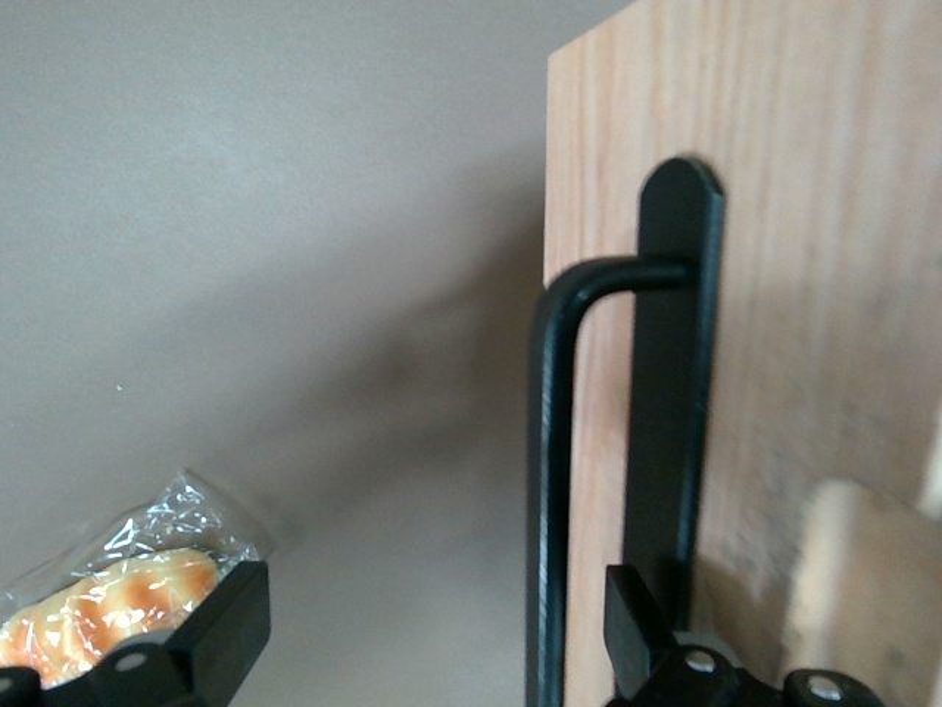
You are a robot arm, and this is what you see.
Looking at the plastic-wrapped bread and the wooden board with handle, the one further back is the plastic-wrapped bread.
